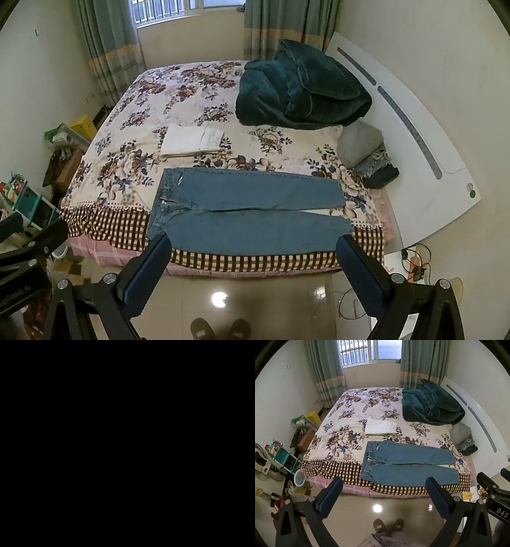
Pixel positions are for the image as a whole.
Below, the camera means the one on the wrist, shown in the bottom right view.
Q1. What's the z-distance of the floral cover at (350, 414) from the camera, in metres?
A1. approximately 1.216m

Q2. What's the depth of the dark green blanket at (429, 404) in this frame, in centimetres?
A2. approximately 99.9cm

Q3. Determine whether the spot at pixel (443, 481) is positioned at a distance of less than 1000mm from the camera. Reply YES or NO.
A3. YES

